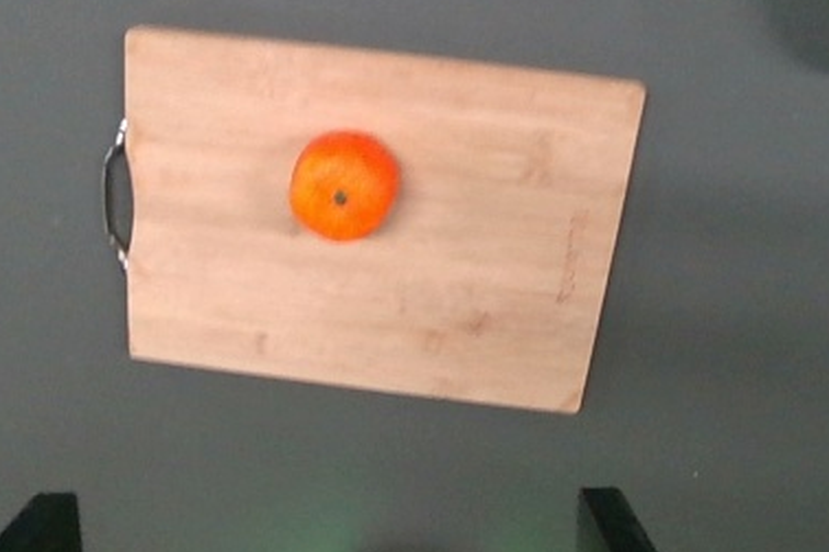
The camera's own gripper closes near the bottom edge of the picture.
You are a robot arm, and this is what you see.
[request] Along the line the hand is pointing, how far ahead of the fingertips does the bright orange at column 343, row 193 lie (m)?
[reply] 0.35 metres
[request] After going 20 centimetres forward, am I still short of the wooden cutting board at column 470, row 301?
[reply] yep
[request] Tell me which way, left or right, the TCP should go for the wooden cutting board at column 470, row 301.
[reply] right
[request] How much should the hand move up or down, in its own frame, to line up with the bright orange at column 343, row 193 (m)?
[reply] up: 0.05 metres
